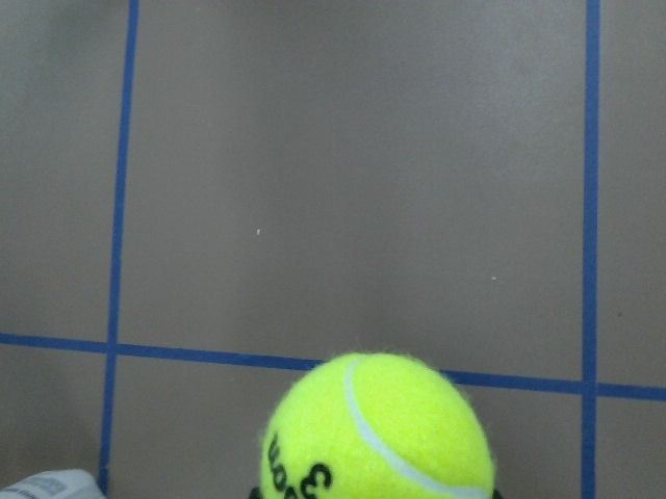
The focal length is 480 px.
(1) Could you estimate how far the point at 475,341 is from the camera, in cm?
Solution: 37.4 centimetres
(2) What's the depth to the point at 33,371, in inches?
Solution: 17.4 inches
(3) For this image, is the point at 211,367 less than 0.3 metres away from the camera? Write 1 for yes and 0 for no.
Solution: 0
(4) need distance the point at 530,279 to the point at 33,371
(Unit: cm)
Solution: 44.3 centimetres
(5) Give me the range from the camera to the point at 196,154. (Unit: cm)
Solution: 42.9 centimetres
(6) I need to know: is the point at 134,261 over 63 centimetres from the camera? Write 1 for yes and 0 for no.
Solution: 0
